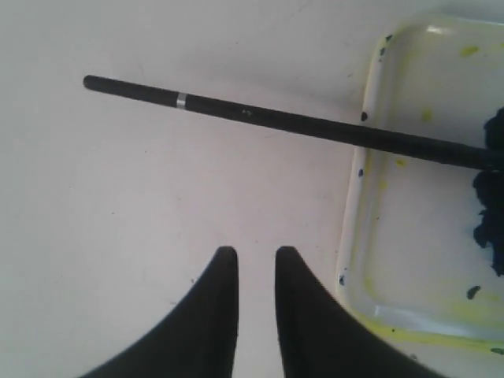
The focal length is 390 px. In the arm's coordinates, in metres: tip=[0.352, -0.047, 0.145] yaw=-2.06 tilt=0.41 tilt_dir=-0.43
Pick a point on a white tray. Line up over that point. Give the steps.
White tray: at (410, 259)
Spot straight below the gripper: (258, 230)
Error right in the image ≈ 0.095 m
Error up in the image ≈ -0.016 m
Image right, in the arm's axes = (cos(yaw), sin(yaw)) = (cos(-2.06), sin(-2.06)) = (-0.470, -0.883)
Image up, in the arm's axes = (-sin(yaw), cos(yaw)) = (0.883, -0.470)
Move = error right × image right + error up × image up = 0.095 × (-0.470, -0.883) + (-0.016) × (0.883, -0.470) = (-0.059, -0.076) m
Target = tip + move = (0.352, -0.047) + (-0.059, -0.076) = (0.293, -0.123) m
Length of the move = √((-0.059)² + (-0.076)²) = 0.096 m
Lined up before moving (within 0.02 m)? 0.096 ≥ 0.02, so no
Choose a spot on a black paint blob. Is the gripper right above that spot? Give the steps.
Black paint blob: at (489, 183)
Spot straight below the gripper: (258, 230)
Error right in the image ≈ 0.142 m
Error up in the image ≈ 0.031 m
Image right, in the arm's axes = (cos(yaw), sin(yaw)) = (cos(-2.06), sin(-2.06)) = (-0.470, -0.883)
Image up, in the arm's axes = (-sin(yaw), cos(yaw)) = (0.883, -0.470)
Move = error right × image right + error up × image up = 0.142 × (-0.470, -0.883) + 0.031 × (0.883, -0.470) = (-0.039, -0.140) m
Target = tip + move = (0.352, -0.047) + (-0.039, -0.140) = (0.313, -0.187) m
Length of the move = √((-0.039)² + (-0.140)²) = 0.145 m
Lined up (within 0.02 m)? 0.145 ≥ 0.02, so no
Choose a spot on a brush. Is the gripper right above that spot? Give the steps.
Brush: at (420, 147)
Spot straight below the gripper: (258, 230)
Error right in the image ≈ 0.094 m
Error up in the image ≈ 0.051 m
Image right, in the arm's axes = (cos(yaw), sin(yaw)) = (cos(-2.06), sin(-2.06)) = (-0.470, -0.883)
Image up, in the arm's axes = (-sin(yaw), cos(yaw)) = (0.883, -0.470)
Move = error right × image right + error up × image up = 0.094 × (-0.470, -0.883) + 0.051 × (0.883, -0.470) = (0.001, -0.107) m
Target = tip + move = (0.352, -0.047) + (0.001, -0.107) = (0.353, -0.154) m
Length of the move = √(0.001² + (-0.107)²) = 0.107 m
Lined up (within 0.02 m)? 0.107 ≥ 0.02, so no
